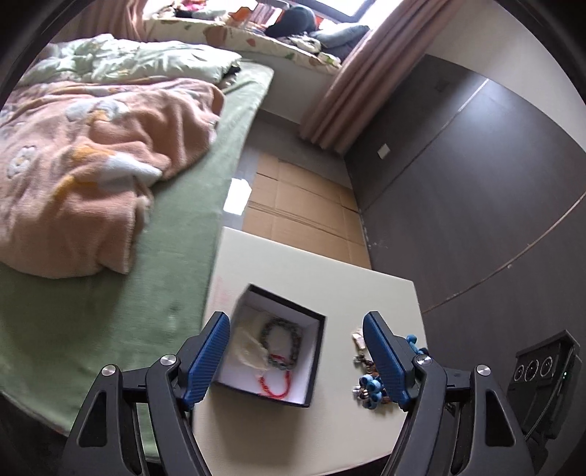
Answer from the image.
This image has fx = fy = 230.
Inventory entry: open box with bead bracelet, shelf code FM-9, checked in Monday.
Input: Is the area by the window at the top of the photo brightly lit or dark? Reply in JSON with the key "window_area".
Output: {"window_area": "brightly lit"}
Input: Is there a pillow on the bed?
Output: Yes, there is a pillow at the far end of the bed.
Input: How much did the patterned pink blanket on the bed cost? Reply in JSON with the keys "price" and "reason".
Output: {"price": null, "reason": "The photo can't show what the blanket cost."}
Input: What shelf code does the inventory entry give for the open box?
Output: Shelf code FM-9
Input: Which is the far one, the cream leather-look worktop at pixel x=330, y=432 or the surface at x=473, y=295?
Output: the surface at x=473, y=295
